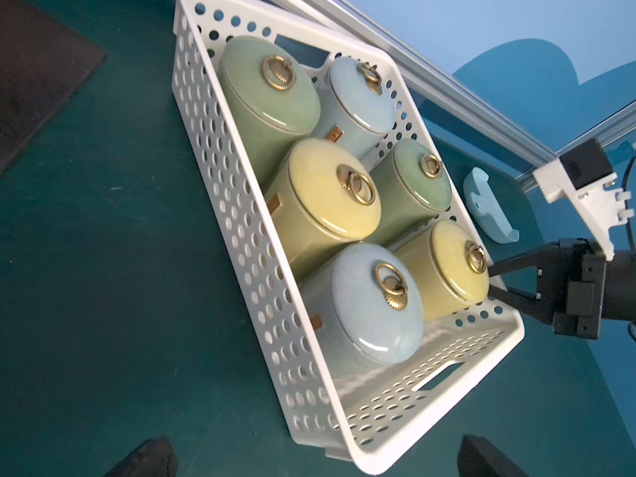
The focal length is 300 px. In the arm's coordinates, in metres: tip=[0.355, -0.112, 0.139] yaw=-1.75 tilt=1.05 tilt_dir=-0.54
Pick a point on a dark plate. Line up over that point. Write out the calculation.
Dark plate: at (1, 106)
Spot straight below the gripper: (212, 439)
Offset right in the picture ~ -0.163 m
Offset up in the picture ~ 0.177 m
Picture right, in the arm's axes = (cos(yaw), sin(yaw)) = (cos(-1.75), sin(-1.75)) = (-0.178, -0.984)
Picture up, in the arm's axes = (-sin(yaw), cos(yaw)) = (0.984, -0.178)
Move = offset right * picture right + offset up * picture up = -0.163 * (-0.178, -0.984) + 0.177 * (0.984, -0.178) = (0.203, 0.129) m
Goal = tip + move = (0.355, -0.112) + (0.203, 0.129) = (0.558, 0.017) m
Length of the move = sqrt(0.203**2 + 0.129**2) = 0.241 m
Lined up to begin with (within 0.02 m)? 0.241 >= 0.02, so no
